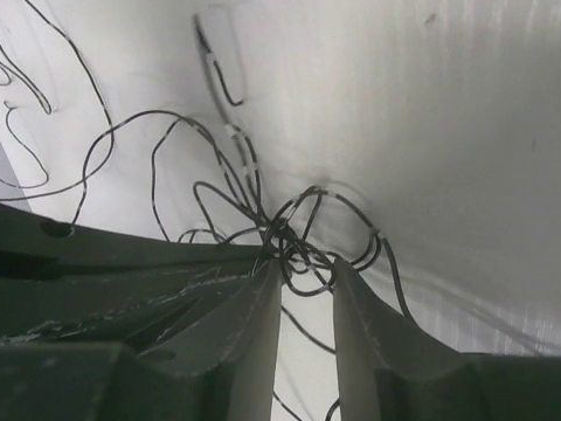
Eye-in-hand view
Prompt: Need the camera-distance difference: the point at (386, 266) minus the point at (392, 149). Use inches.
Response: About 0.8 inches

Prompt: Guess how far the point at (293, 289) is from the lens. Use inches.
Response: About 7.8 inches

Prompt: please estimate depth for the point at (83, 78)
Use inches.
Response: About 11.7 inches

